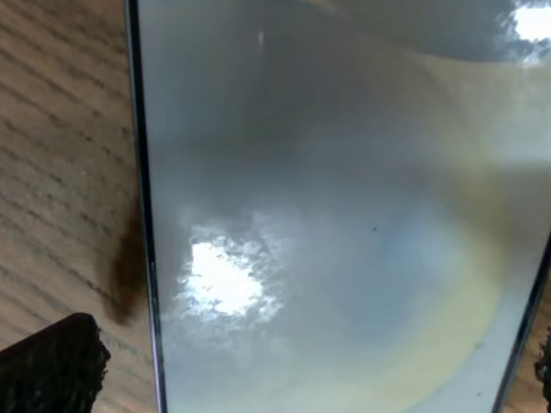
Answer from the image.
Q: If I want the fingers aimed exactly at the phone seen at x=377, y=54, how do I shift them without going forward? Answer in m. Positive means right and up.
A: [0.008, 0.058]
